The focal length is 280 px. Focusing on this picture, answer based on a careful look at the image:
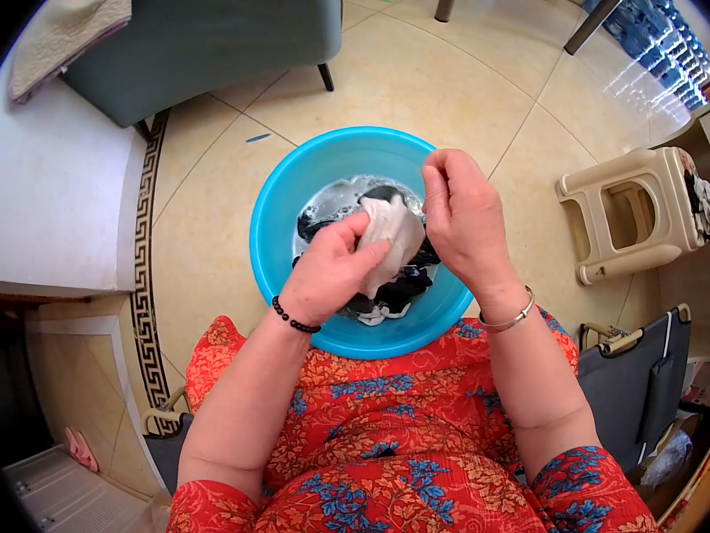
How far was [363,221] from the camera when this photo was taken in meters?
0.249

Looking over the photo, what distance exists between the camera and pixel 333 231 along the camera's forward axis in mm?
237

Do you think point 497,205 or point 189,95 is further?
point 189,95

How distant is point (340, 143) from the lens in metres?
0.417

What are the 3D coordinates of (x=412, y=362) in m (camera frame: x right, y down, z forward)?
(0.085, 0.145, 0.389)

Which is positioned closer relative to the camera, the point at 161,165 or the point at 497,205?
the point at 497,205

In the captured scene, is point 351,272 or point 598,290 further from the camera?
point 598,290

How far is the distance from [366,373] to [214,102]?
1052mm

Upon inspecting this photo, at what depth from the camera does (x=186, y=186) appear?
768mm

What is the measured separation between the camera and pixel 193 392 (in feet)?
0.874

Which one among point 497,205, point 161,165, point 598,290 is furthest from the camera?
point 161,165

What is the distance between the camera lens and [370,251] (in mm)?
238

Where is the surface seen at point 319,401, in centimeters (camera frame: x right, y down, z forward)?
(-5.3, 19.2, 35.5)

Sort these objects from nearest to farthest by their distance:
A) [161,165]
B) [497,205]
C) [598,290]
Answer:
[497,205]
[598,290]
[161,165]

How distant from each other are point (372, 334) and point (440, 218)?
301mm

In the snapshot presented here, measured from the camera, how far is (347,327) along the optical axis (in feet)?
1.447

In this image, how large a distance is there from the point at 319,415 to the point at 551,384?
1.051 ft

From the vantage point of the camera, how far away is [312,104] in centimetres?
79.5

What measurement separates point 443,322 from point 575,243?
0.717m

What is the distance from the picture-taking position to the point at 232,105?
0.799 meters

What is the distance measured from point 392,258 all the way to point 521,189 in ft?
2.329

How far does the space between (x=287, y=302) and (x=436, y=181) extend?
160 mm

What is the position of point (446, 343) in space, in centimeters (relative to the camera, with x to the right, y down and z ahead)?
(13.2, 11.2, 37.4)
